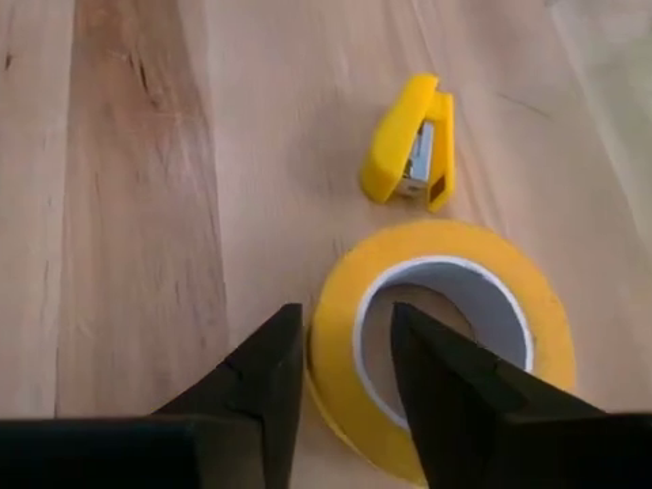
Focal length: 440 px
Q1. Estimate, in the real 3D scene, the distance from the yellow tape roll near [334, 329] to the table near [113, 203]. Reply in plain English.
A1. Taking depth into account, the yellow tape roll near [334, 329] and the table near [113, 203] are 0.076 metres apart.

Q2. Work out whether the yellow stapler near [414, 140] or the yellow tape roll near [334, 329] is the more distant one. Reply in plain English.
A2. Ranking the yellow stapler near [414, 140] and the yellow tape roll near [334, 329] by depth, the farther comes out as the yellow stapler.

Q3. What distance is pixel [414, 444] from the camera at? Reply in plain English.
A3. The camera's distance to pixel [414, 444] comes out to 0.089 metres.

